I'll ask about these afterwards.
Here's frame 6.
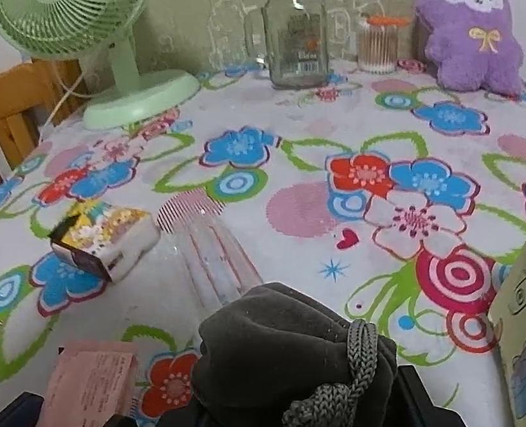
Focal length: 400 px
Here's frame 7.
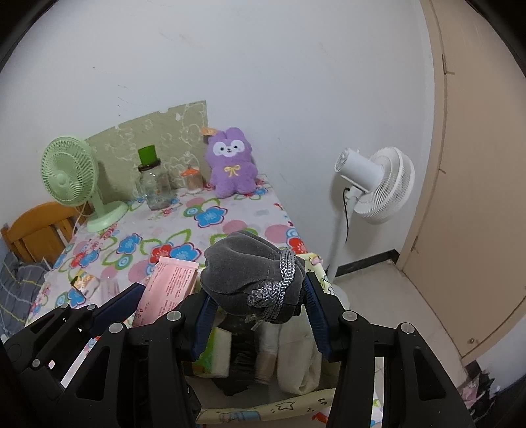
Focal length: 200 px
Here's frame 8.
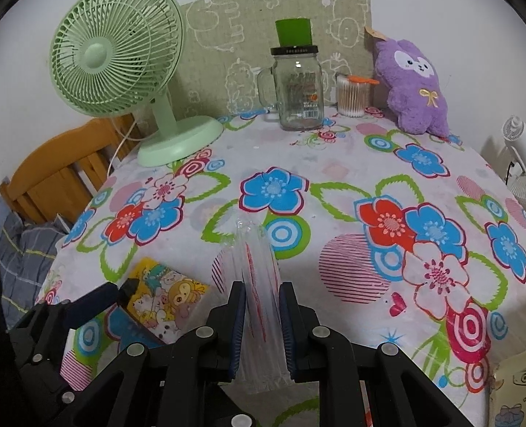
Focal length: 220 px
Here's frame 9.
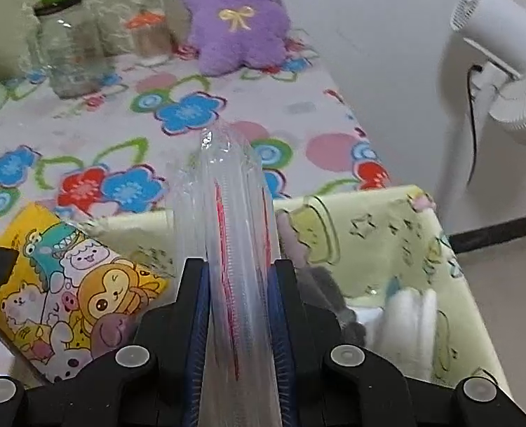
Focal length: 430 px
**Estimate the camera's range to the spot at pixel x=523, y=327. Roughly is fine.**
Roughly 99 centimetres

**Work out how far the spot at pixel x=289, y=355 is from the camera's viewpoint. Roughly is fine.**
Roughly 9 centimetres

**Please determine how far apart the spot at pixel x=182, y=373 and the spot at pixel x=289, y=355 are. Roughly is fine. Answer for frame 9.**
Roughly 2 centimetres

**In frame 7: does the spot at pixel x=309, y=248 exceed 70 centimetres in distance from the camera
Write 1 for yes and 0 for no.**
1

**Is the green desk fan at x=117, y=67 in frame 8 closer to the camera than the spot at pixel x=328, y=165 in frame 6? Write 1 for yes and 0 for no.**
1

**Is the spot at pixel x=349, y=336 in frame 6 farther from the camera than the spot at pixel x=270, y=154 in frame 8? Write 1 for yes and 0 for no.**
0

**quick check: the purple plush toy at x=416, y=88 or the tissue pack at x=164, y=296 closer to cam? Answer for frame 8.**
The tissue pack

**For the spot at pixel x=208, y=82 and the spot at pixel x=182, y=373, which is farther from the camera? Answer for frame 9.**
The spot at pixel x=208, y=82

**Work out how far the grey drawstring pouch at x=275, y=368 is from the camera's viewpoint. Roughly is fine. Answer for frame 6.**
Roughly 9 centimetres

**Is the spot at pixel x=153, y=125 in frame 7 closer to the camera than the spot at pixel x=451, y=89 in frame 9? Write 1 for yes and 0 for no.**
1

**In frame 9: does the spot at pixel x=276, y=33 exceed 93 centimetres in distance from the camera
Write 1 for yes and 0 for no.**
0

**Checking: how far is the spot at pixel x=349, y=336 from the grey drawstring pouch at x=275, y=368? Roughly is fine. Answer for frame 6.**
Roughly 2 centimetres

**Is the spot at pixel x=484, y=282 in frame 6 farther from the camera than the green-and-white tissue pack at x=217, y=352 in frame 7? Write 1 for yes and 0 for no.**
1

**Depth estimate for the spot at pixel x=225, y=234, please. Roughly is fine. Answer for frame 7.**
Roughly 42 centimetres

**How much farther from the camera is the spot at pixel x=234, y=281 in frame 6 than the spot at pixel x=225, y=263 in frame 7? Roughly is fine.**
13 centimetres

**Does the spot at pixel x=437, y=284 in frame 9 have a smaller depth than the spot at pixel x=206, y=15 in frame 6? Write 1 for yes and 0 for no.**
1

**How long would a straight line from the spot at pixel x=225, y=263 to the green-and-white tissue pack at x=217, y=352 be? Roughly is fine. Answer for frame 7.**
Roughly 13 centimetres

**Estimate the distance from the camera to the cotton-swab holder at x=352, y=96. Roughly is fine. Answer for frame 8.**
Roughly 35 centimetres

